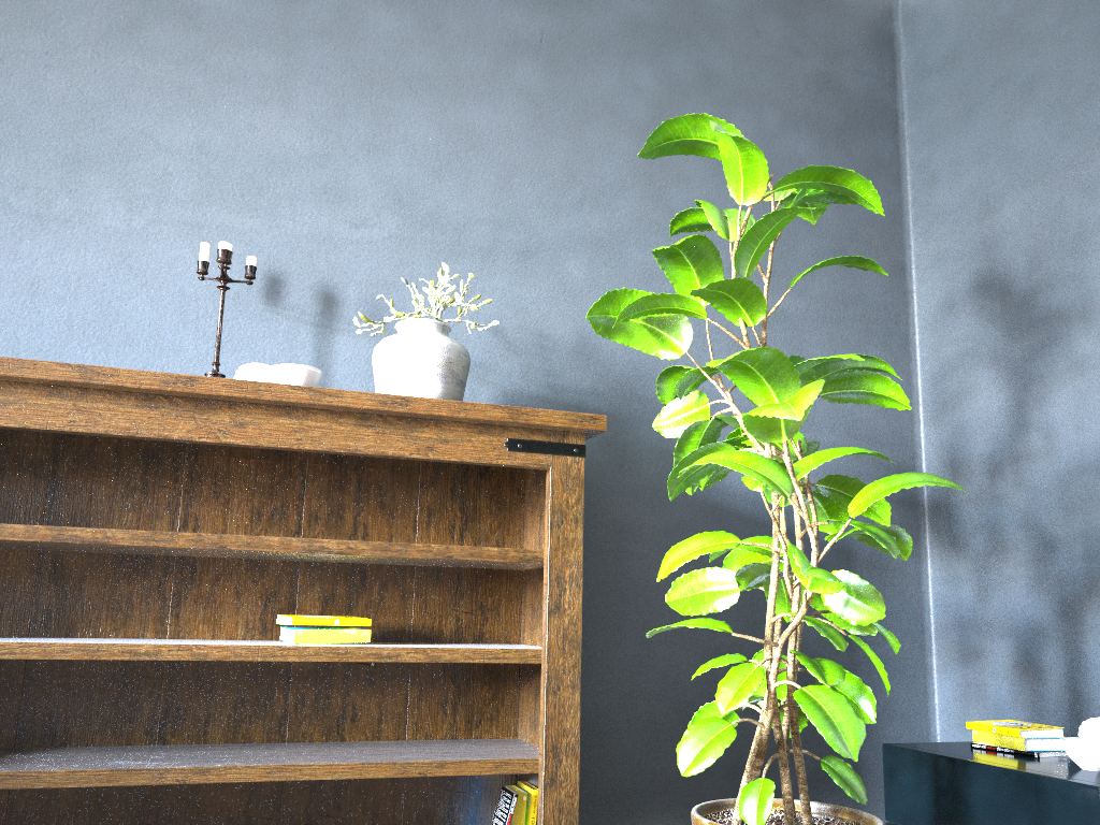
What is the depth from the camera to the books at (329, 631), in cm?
224.6
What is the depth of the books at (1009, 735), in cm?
237.5
